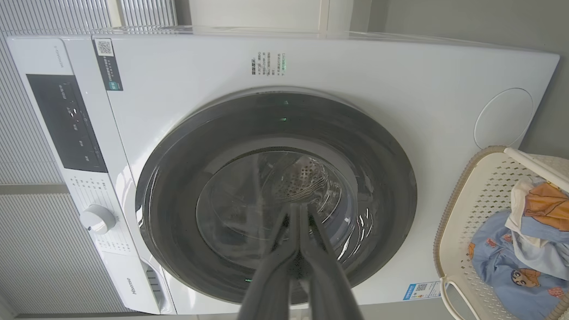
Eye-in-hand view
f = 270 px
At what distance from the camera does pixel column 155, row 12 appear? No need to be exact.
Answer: 122 cm
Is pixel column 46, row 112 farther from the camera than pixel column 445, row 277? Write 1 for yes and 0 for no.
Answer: 0
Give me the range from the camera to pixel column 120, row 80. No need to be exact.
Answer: 39 cm
